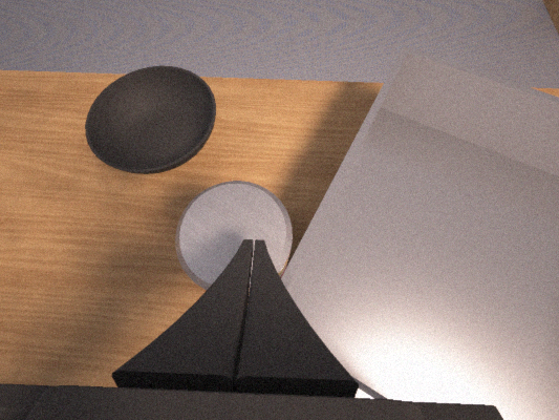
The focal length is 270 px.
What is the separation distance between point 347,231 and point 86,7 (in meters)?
2.08

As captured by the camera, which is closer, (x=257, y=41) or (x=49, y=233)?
(x=49, y=233)

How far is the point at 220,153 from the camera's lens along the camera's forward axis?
309 mm

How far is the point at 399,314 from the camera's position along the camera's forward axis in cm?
25.1

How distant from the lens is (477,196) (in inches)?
11.49

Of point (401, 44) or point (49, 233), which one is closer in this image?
point (49, 233)

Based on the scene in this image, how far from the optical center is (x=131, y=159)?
0.29 meters

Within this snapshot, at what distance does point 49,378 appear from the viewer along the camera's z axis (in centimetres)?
22.9

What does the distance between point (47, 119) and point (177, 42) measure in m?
1.33

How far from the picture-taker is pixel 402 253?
0.885 feet

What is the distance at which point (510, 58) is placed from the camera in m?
1.34

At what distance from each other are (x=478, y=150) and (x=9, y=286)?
0.52 metres

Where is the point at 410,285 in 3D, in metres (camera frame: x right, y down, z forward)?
(0.122, 0.070, 0.260)

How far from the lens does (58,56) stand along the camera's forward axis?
133.3 cm

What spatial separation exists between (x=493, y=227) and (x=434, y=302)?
10.3 centimetres

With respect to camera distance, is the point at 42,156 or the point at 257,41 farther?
the point at 257,41

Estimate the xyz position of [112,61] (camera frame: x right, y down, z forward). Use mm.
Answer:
(-869, -775, 1322)
